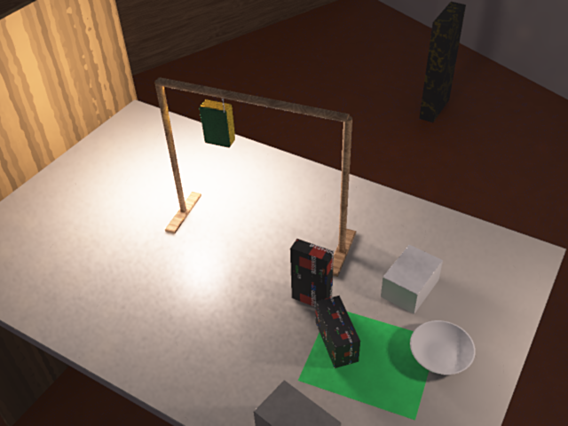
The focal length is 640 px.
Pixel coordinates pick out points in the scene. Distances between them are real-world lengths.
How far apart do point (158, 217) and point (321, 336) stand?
58.6 centimetres

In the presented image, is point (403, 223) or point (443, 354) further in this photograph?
point (403, 223)

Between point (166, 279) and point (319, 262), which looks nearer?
point (319, 262)

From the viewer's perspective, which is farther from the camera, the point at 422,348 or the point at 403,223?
the point at 403,223

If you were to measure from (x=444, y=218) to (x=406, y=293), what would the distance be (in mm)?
338

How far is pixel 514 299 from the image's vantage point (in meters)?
1.504

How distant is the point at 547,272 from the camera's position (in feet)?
5.117

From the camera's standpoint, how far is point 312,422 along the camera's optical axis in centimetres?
119.3

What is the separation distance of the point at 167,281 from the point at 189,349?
21.2 cm

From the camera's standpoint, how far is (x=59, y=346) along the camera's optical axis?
57.05 inches

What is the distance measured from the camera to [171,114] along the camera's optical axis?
6.872 feet

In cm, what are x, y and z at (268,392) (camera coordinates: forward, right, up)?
(134.8, -3.3, -37.9)

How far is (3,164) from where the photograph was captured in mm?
1777

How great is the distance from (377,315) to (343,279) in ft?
0.439

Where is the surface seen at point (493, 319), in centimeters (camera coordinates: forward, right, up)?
(146.5, 48.1, -24.4)

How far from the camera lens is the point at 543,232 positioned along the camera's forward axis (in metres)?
2.761

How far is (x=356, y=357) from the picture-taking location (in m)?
1.378
